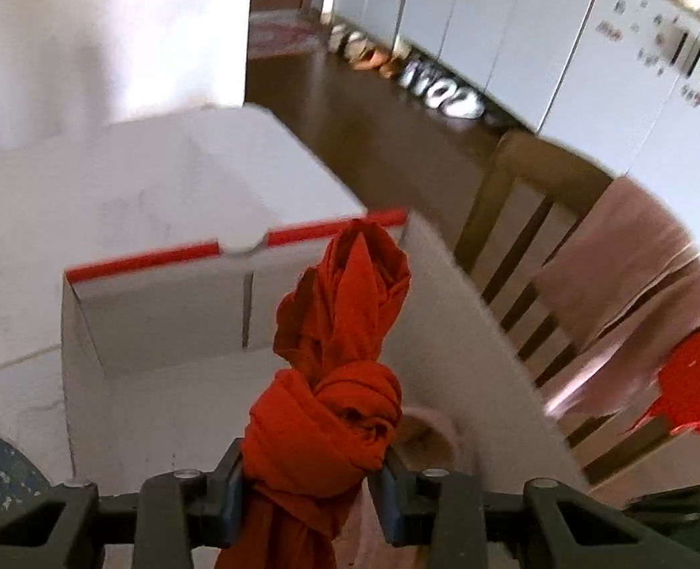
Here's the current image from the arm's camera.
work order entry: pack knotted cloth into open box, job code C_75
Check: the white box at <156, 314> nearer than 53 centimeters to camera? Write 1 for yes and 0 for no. 1
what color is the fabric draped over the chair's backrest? dusty pink
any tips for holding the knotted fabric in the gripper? keep a steady grip just below the knot so it doesn't slip out or come undone.
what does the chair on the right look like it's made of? wood, by the look of it
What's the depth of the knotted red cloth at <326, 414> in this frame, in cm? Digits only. 11.7
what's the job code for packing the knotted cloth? the job code is C_75.
